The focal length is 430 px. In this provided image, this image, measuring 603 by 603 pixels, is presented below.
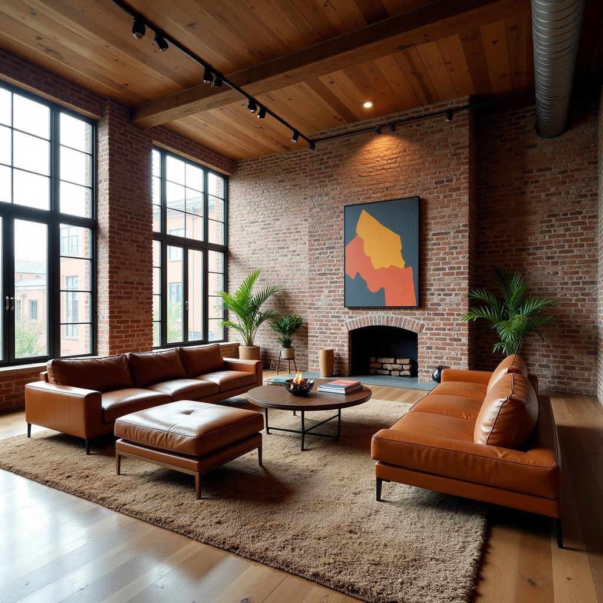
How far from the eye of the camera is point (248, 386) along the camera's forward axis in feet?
16.4

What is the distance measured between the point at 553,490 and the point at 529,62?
464 cm

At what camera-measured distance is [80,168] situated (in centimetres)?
570

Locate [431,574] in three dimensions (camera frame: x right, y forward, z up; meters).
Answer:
(0.56, 1.84, -1.18)

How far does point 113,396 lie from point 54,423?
49 centimetres

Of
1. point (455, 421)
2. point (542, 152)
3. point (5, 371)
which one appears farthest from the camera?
point (542, 152)

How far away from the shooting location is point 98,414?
3400mm

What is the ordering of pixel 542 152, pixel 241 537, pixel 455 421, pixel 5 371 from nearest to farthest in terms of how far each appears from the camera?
pixel 241 537 → pixel 455 421 → pixel 5 371 → pixel 542 152

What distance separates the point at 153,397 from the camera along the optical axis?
3.85m

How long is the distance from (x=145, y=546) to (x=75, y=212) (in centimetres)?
478

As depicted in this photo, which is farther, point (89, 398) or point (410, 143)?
point (410, 143)

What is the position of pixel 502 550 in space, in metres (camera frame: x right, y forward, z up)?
(0.97, 2.06, -1.20)

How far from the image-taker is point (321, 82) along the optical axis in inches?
207

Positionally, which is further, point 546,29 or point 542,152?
point 542,152

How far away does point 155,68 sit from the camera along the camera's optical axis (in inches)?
192

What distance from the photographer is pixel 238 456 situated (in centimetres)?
285

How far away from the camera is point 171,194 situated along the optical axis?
23.3 feet

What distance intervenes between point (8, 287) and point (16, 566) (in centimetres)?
384

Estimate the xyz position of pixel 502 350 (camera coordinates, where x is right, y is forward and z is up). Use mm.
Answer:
(2823, 6008, -682)

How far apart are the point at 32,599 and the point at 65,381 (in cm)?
226

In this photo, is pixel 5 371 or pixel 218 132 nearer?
pixel 5 371

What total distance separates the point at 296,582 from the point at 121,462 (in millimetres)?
1899

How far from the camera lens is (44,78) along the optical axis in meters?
5.03
